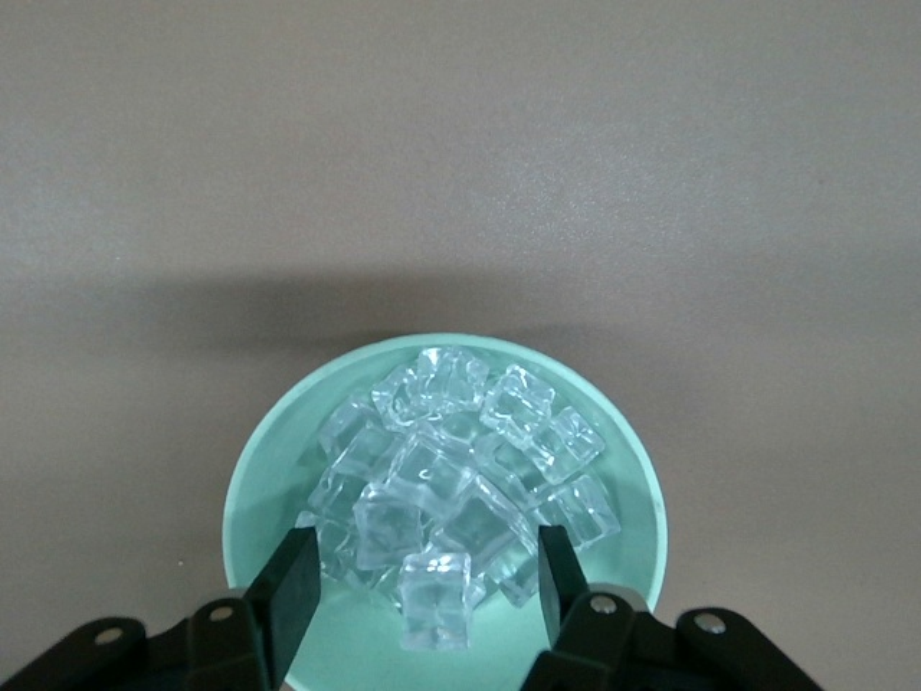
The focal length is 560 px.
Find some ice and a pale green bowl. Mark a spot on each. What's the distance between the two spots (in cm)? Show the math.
Ice: pixel (433, 586), depth ≈ 18.8 cm
Pale green bowl: pixel (350, 651), depth ≈ 18.9 cm
Gap in the image plane ≈ 3.6 cm
Depth gap = 18.9 - 18.8 = 0.1 cm
Total distance = sqrt(gap in the image plane^2 + depth gap^2) = sqrt(3.6^2 + 0.1^2) = 3.6 cm
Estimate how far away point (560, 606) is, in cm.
11.9
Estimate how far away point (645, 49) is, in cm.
19.2
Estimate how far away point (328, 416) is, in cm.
18.3
